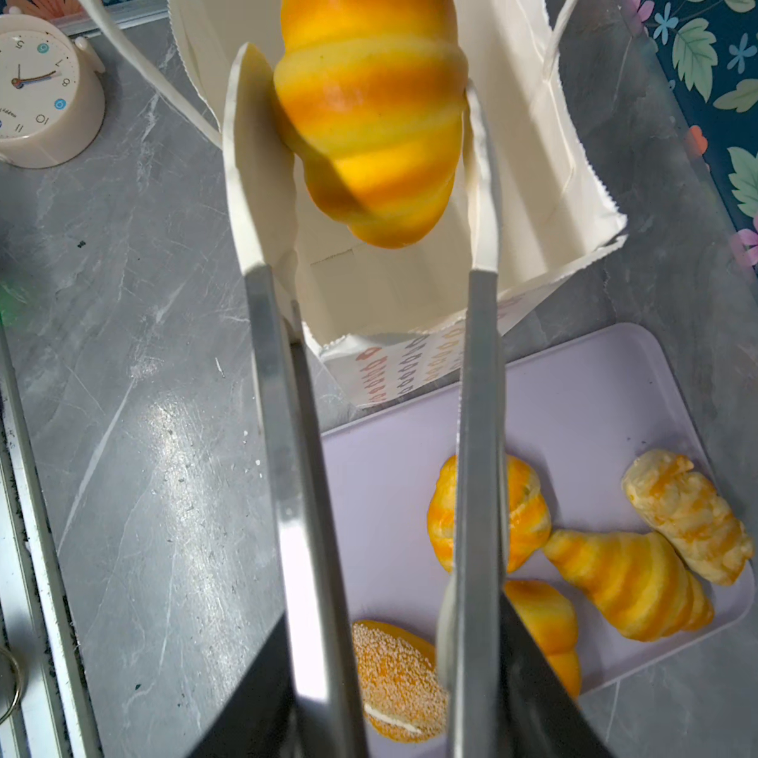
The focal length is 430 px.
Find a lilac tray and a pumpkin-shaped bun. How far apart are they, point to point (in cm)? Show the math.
Lilac tray: pixel (596, 406), depth ~ 41.0 cm
Pumpkin-shaped bun: pixel (373, 67), depth ~ 11.8 cm
Difference across the image ~ 22.9 cm
Depth difference = 41.0 - 11.8 = 29.2 cm
Total distance = sqrt(difference across the image**2 + depth difference**2) = sqrt(22.9**2 + 29.2**2) = 37.1 cm
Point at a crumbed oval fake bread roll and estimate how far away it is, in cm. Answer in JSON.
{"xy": [394, 656], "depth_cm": 32.5}
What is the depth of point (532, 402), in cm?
40.7
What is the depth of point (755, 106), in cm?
41.6
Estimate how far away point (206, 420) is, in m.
0.391
